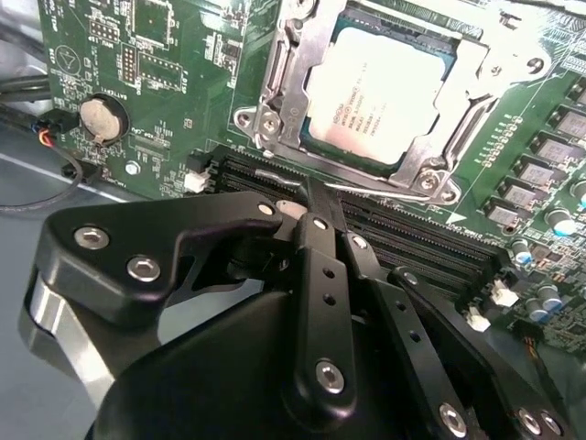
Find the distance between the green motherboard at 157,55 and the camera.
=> 152 mm
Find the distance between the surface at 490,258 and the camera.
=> 167 mm
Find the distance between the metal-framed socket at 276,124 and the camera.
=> 149 mm
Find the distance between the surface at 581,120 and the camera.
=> 123 mm
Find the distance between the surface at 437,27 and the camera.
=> 120 mm
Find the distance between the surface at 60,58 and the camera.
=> 162 mm
